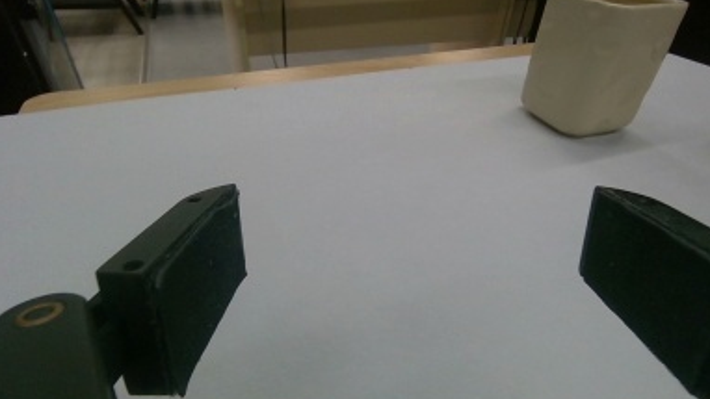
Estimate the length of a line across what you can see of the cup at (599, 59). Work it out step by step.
Physical size ≈ 9.8 cm
Opposite edges: (536, 41), (654, 75)
Size in the image = √((654 − 536)² + (75 − 41)²) = 123 px
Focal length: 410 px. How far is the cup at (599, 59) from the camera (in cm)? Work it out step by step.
Depth = focal length × physical size / size in the image = 410 × 9.8 / 123 = 32.7 cm
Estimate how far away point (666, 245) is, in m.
0.077
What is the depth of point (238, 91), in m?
0.401
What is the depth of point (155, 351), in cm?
6.6
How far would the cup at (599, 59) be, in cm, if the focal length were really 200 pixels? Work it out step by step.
Depth = focal length × physical size / size in the image = 200 × 9.8 / 123 = 15.9 cm
